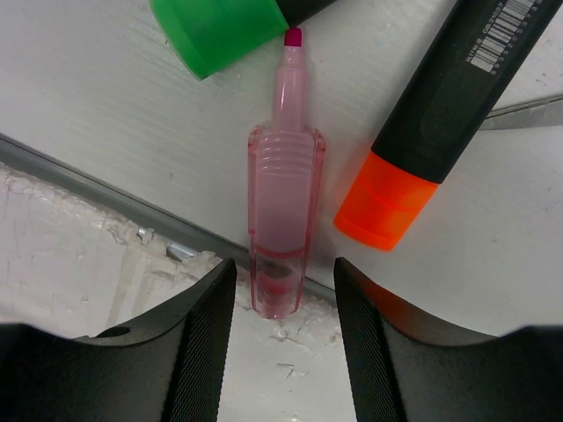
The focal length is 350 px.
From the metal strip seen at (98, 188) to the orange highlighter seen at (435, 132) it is 130 mm.
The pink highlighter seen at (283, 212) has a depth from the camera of 125 mm.
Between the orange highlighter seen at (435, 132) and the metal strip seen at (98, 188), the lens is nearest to the orange highlighter.
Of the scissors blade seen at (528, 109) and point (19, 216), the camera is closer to the scissors blade seen at (528, 109).
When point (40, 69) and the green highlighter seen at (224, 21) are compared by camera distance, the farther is point (40, 69).
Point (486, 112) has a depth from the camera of 104 mm.
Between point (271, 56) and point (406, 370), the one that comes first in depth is point (406, 370).
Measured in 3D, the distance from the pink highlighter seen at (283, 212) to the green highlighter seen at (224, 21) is 62 mm.
